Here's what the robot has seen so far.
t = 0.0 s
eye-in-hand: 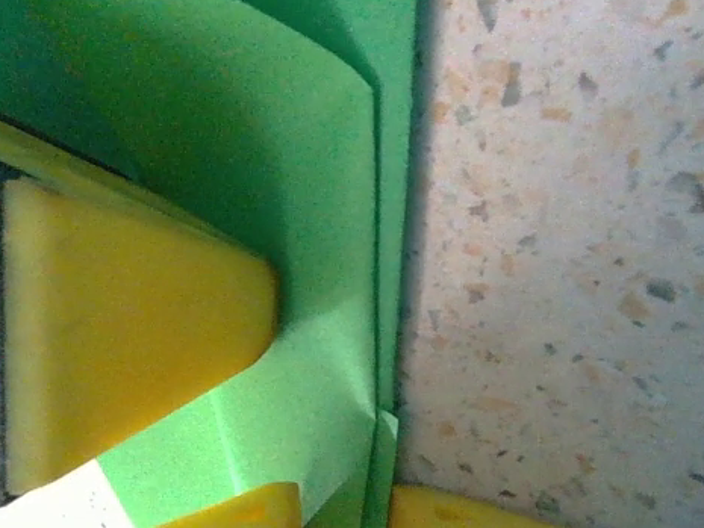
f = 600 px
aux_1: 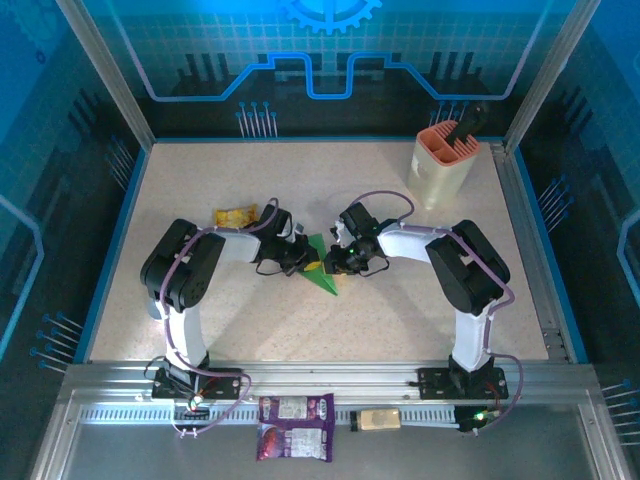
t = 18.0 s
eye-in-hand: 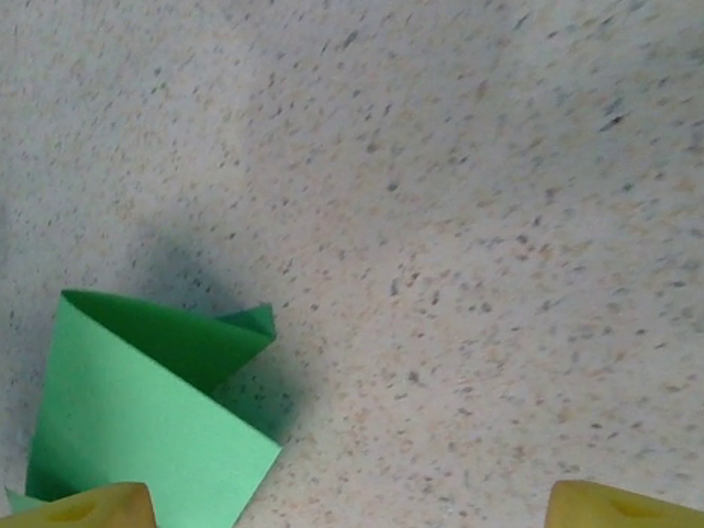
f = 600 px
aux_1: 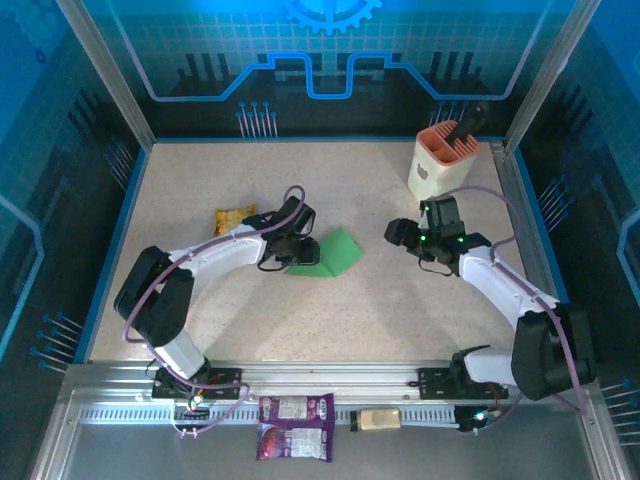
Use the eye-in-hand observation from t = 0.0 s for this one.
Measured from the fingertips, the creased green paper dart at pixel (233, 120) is 2.5 inches away.
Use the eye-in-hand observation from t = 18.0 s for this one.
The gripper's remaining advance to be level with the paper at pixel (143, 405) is 4.4 inches.
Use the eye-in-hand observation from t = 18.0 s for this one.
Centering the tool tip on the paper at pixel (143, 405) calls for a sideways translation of 3.0 inches left.
